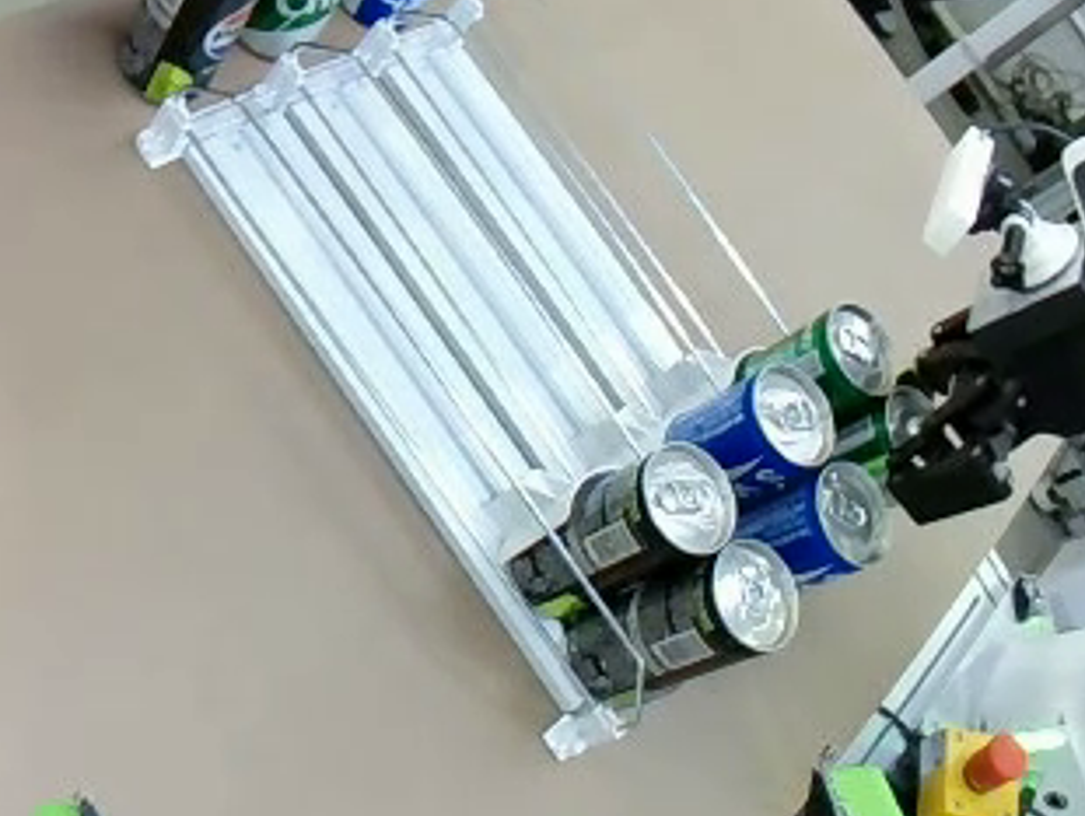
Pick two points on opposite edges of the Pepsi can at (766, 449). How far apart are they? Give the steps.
Physical span ≈ 5.4 cm
Opposite edges: (729, 389), (790, 487)
Span in pixels = sqrt((790 - 729)^2 + (487 - 389)^2) = 115 px
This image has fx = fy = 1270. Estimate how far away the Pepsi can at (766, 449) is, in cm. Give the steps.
Depth = focal length * physical span / span in pixels = 1270 * 5.4 / 115 = 59.6 cm
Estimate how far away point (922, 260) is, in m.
0.920
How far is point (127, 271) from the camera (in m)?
0.597
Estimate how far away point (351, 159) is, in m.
0.675
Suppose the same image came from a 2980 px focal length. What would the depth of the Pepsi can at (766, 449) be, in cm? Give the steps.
Depth = focal length * physical span / span in pixels = 2980 * 5.4 / 115 = 139.9 cm
